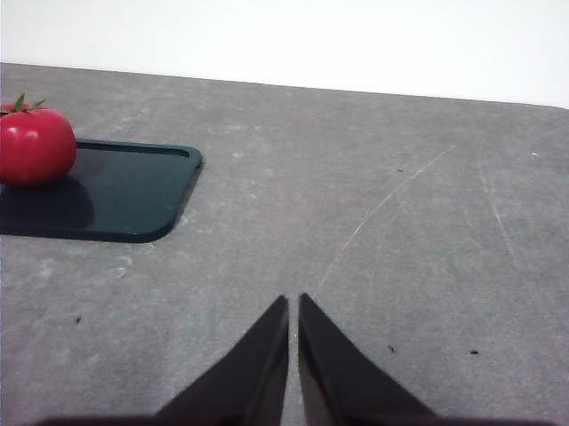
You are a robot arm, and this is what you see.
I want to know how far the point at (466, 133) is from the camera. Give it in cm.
57.2 cm.
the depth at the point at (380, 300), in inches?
11.3 in.
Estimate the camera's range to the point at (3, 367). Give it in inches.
8.7 in.
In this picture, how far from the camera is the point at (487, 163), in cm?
49.3 cm.
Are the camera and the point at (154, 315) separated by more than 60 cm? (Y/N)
N.
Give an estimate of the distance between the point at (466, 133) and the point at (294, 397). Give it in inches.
18.9 in.
